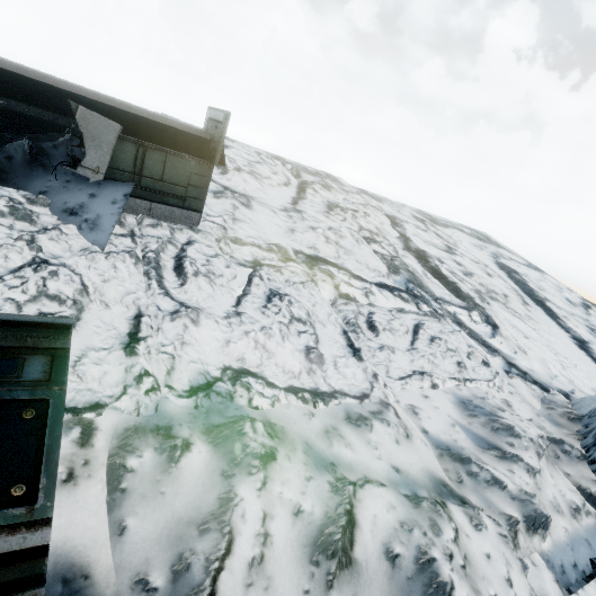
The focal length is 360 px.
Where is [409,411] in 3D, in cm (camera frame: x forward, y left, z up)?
(1001, -307, -315)

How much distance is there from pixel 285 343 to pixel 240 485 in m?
4.76

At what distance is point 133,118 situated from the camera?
1205 cm

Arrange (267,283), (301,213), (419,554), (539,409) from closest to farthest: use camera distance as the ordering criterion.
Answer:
(419,554), (267,283), (539,409), (301,213)

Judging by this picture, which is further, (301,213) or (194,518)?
(301,213)

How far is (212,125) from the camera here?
13663 millimetres

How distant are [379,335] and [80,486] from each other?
32.5 feet

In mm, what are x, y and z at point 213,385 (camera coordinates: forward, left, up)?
(7771, 1850, -1921)

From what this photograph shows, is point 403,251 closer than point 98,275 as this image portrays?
No

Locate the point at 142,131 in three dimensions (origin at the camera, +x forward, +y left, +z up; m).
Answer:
(12.03, 5.23, 5.59)

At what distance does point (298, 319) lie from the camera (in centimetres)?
1131

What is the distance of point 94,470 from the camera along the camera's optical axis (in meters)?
5.38

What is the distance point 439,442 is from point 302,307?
218 inches

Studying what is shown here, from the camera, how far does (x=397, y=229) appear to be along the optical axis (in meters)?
27.2

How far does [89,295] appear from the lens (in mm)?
8449

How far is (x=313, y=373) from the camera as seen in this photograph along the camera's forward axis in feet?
31.7

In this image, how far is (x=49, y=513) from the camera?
2101 mm

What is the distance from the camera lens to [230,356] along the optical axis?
29.1 ft

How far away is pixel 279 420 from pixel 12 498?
19.6 feet

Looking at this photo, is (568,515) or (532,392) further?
(532,392)

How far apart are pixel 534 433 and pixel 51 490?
1245cm

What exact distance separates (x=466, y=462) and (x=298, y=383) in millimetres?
4440

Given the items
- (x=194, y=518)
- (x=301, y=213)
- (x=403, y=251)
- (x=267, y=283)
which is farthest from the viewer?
(x=403, y=251)
